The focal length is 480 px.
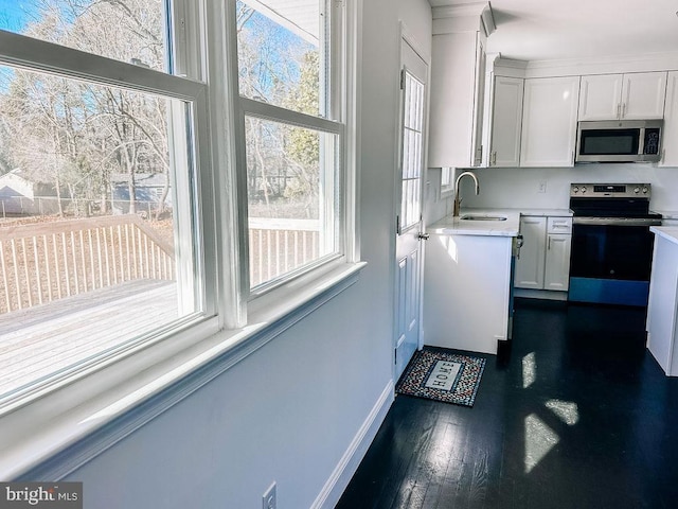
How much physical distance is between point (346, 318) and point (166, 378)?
1070 millimetres

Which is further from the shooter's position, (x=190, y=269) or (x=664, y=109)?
(x=664, y=109)

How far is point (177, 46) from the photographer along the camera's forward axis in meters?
0.98

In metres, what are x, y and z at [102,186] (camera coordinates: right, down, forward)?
(-0.42, -0.12, 0.85)

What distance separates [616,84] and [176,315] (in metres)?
4.76

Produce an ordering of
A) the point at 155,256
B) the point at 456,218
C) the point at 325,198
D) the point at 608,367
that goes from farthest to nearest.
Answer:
the point at 456,218 → the point at 608,367 → the point at 325,198 → the point at 155,256

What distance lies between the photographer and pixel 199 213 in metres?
1.05

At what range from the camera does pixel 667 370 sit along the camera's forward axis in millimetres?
2961

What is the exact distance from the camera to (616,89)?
4.42 m

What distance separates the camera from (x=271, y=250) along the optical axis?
1.40 m

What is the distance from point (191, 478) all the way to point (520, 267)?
167 inches

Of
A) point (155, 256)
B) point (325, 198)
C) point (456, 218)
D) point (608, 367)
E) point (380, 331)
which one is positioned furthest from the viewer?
point (456, 218)

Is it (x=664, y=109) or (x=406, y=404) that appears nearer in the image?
(x=406, y=404)

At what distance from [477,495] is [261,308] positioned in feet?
4.15

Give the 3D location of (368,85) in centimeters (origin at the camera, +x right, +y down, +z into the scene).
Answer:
(12, -70, 199)

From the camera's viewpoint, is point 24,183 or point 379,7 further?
point 379,7

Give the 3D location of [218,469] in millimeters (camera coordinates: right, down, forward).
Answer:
(-278, 496, 1109)

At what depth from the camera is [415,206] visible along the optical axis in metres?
3.07

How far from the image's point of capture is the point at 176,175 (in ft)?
3.31

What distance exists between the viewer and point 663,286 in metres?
3.13

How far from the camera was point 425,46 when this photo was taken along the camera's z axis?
2977 millimetres

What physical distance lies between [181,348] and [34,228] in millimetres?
387

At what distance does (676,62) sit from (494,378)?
342cm
